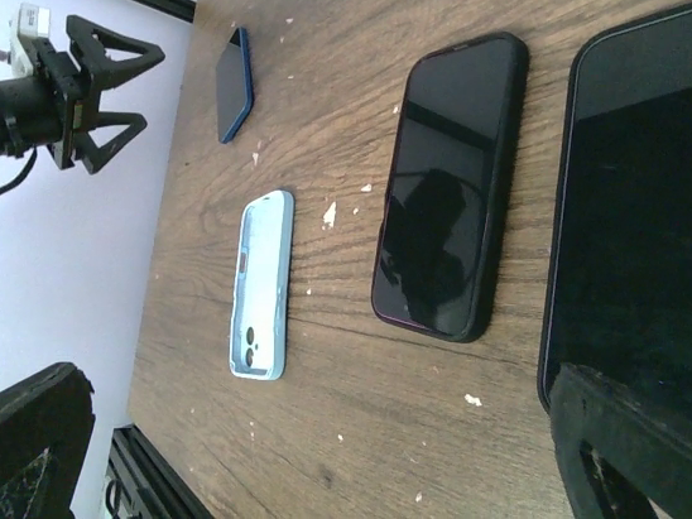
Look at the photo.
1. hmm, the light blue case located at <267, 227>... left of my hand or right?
left
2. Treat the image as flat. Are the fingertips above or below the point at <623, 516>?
above
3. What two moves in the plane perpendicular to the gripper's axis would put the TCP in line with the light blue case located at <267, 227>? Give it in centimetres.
left by 4.6 centimetres / down by 11.9 centimetres
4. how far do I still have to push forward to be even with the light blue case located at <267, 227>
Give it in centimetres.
roughly 31.1 centimetres
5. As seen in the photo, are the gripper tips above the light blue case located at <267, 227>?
no
